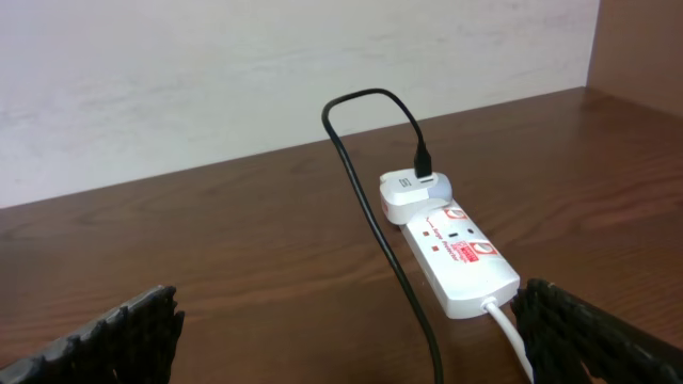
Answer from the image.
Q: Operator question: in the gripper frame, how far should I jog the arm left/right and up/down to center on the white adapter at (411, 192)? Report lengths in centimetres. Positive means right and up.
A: [6.9, -7.0]
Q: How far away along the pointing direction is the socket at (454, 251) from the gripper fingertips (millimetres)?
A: 180
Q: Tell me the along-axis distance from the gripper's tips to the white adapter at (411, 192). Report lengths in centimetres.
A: 23.3
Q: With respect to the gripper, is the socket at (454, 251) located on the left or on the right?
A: right
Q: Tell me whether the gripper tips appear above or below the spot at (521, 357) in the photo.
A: above
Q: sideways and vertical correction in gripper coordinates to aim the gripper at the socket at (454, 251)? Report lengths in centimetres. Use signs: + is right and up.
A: [9.9, -10.1]
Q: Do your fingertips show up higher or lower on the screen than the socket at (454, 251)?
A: lower
